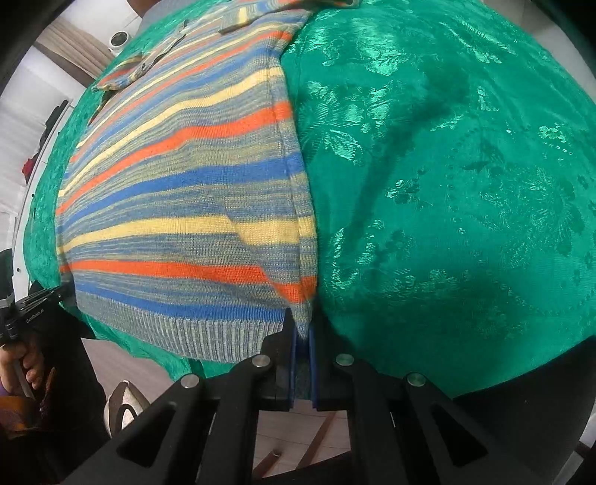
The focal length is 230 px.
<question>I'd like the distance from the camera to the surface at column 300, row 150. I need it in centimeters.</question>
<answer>About 9.2 cm.</answer>
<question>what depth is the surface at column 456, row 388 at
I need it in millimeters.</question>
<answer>About 77 mm.</answer>
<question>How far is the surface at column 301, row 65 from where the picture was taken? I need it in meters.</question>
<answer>About 0.088 m from the camera.</answer>
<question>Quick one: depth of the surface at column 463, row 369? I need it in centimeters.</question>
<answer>Maybe 7.7 cm.</answer>
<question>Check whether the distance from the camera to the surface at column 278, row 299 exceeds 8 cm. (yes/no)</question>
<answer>yes</answer>
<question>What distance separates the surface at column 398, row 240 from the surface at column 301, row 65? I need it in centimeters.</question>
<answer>Straight line: 9.8 cm.</answer>
